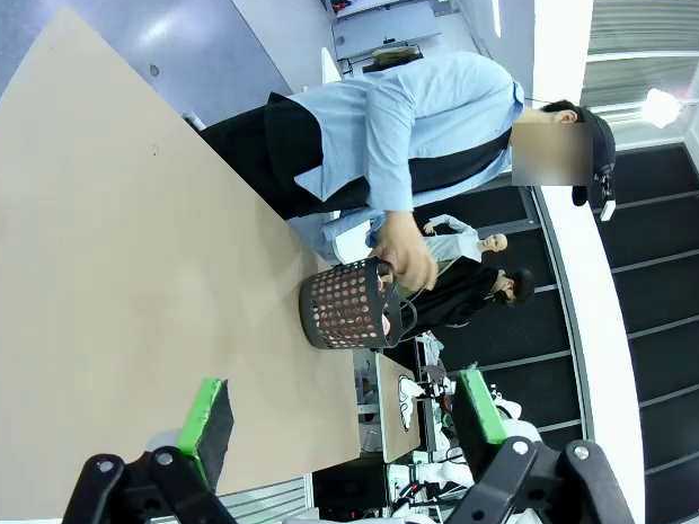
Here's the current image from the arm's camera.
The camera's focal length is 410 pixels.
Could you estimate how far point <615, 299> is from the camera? 164.9 in
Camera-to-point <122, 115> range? 18.9 in
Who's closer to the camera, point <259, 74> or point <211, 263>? Point <211, 263>
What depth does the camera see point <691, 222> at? 157.5 in
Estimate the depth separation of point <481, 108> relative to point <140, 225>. 14.8 in
